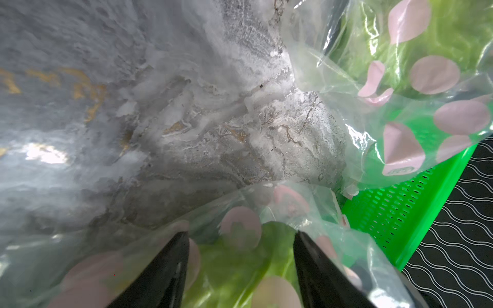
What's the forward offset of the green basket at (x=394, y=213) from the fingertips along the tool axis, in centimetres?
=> about 11.8 centimetres
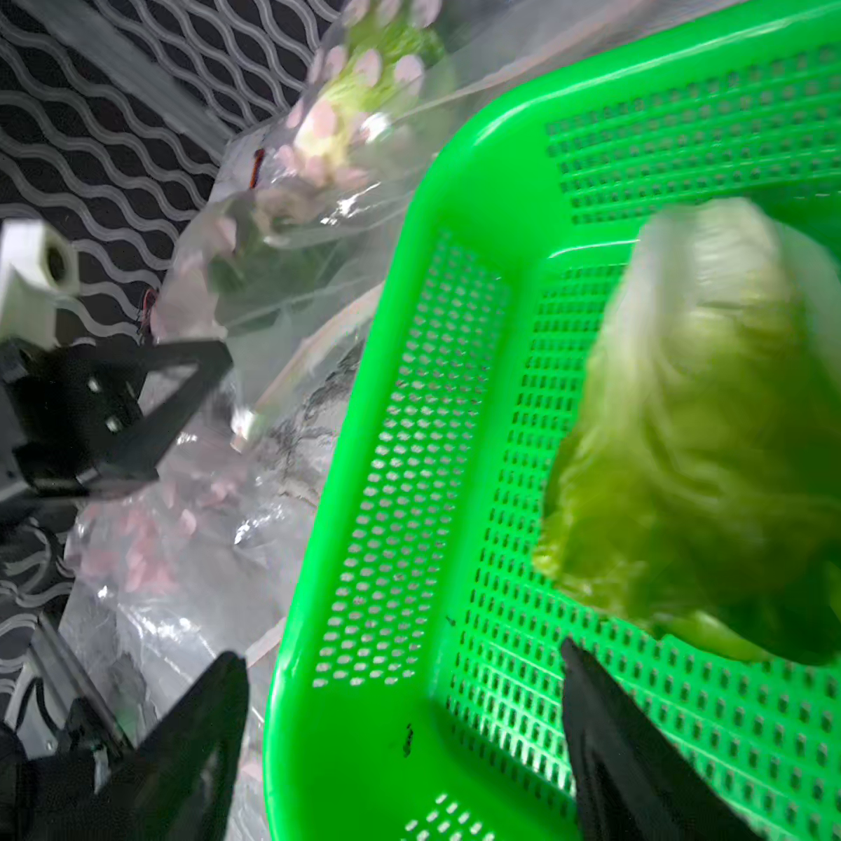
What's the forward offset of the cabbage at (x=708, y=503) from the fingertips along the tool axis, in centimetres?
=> about 5.6 centimetres
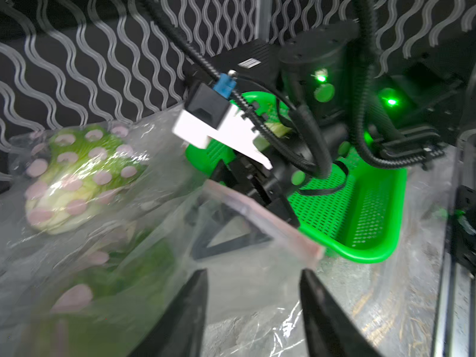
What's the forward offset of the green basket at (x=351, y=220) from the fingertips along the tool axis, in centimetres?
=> about 24.5 centimetres
